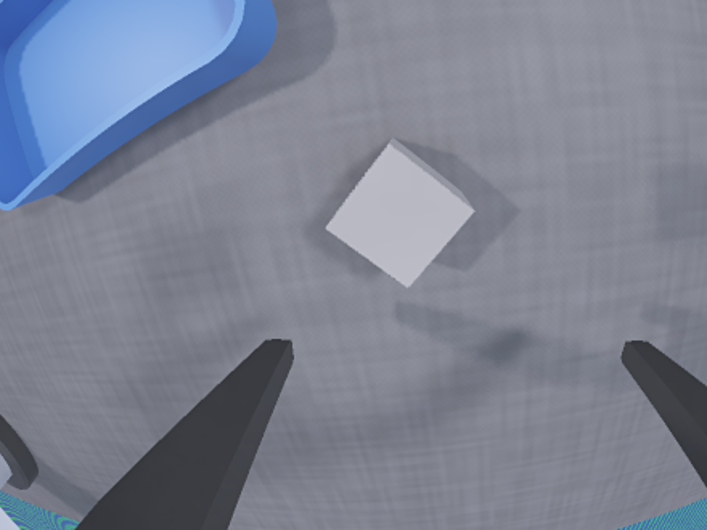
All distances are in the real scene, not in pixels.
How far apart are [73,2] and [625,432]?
12.59 inches

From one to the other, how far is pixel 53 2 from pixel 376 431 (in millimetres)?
239

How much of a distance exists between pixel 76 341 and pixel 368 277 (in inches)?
6.30

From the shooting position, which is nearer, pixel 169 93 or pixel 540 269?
pixel 169 93

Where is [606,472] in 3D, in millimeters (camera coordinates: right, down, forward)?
(135, 115, 169)

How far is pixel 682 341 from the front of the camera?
0.448 ft

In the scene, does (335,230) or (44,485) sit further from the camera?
(44,485)

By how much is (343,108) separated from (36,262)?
0.560 feet

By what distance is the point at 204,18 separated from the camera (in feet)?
0.376

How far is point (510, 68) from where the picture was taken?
112 mm

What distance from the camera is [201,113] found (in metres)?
0.130

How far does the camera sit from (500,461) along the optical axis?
171 mm

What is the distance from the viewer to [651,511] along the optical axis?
181 mm

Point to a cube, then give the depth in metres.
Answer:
(400, 214), 0.105 metres

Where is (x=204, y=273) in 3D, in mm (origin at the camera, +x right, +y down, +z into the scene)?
(-58, 3, 152)

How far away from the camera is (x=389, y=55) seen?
0.116m

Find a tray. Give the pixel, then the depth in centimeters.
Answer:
(97, 69), 12.4 centimeters

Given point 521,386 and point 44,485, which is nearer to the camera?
point 521,386

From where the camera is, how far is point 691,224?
4.68 inches
